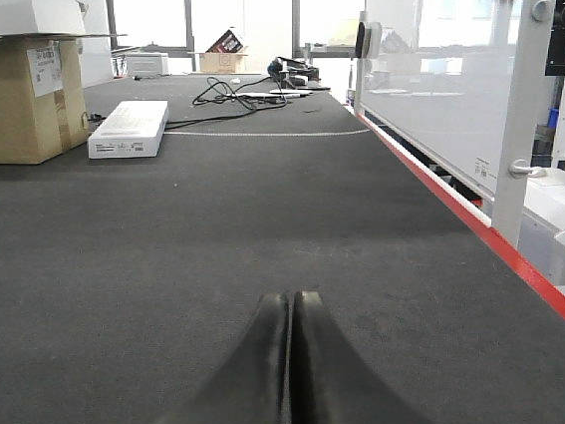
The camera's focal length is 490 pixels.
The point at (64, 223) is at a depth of 70.0 centimeters.
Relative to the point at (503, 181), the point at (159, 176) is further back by 28.5 centimeters.
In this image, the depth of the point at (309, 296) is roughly 11.6 centimeters.
